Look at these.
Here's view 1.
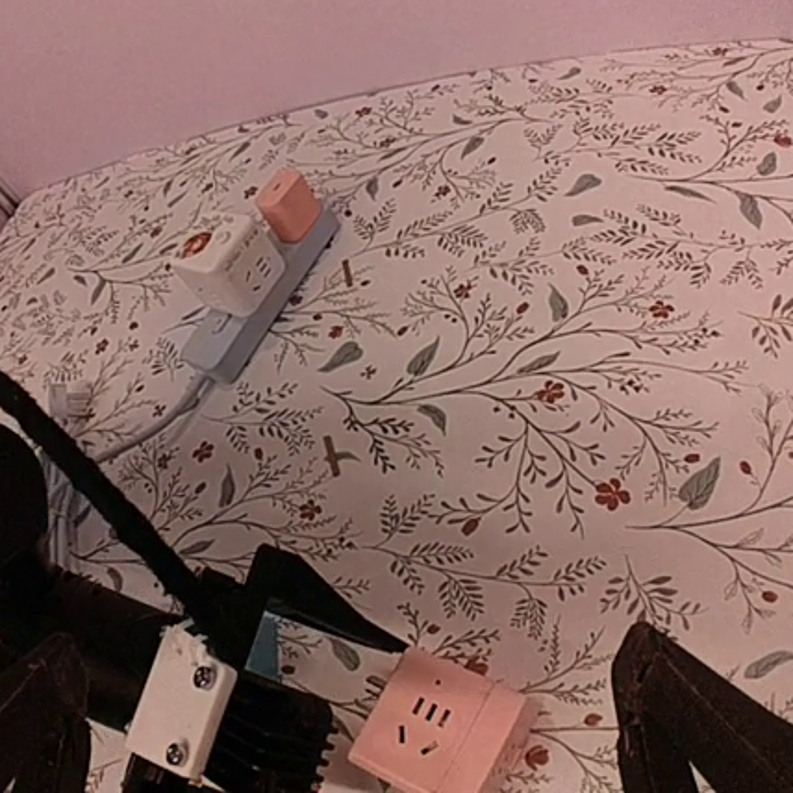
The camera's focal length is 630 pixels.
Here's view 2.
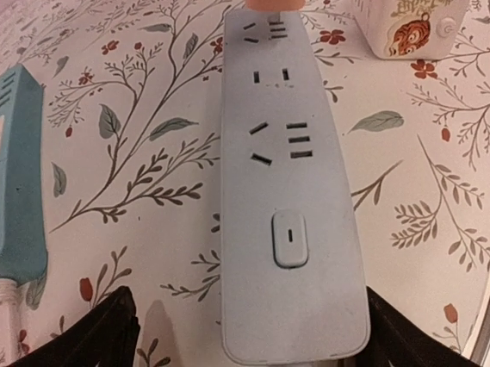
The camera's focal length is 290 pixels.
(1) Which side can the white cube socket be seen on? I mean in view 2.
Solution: right
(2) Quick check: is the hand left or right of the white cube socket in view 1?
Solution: right
